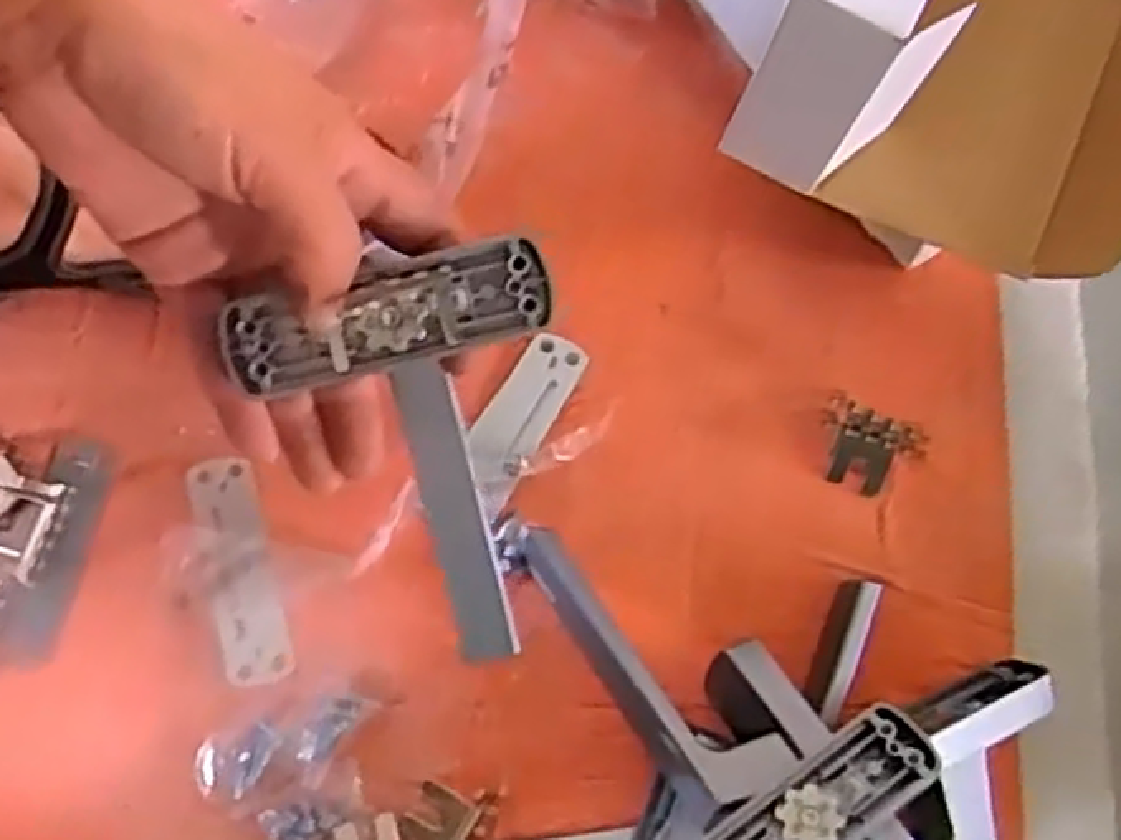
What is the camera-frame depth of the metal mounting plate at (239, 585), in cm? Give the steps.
Edge pixels: (208, 459), (261, 685)
Physical span across the line of sight: about 9.6 cm
Span in the image = sqrt((261 - 208)^2 + (685 - 459)^2) = 232 px
Focal length: about 1120 px
Distance from the camera = focal length * physical span / span in the image = 1120 * 9.6 / 232 = 46.3 cm
